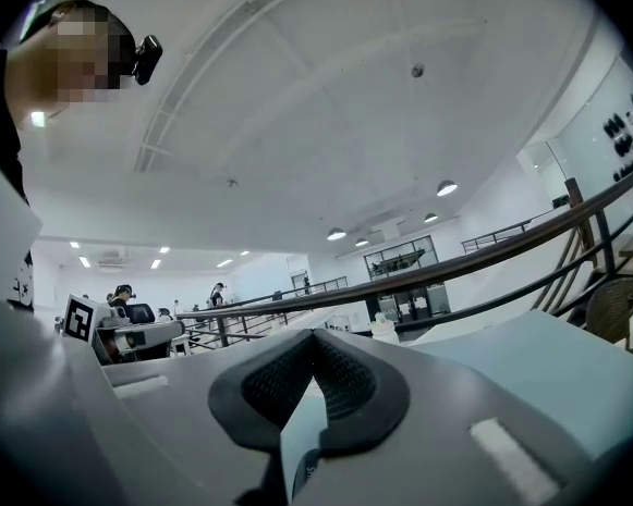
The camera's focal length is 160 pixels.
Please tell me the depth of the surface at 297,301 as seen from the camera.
90.7 centimetres.
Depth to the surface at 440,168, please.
410.4 centimetres.
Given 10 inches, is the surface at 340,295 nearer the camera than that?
No.
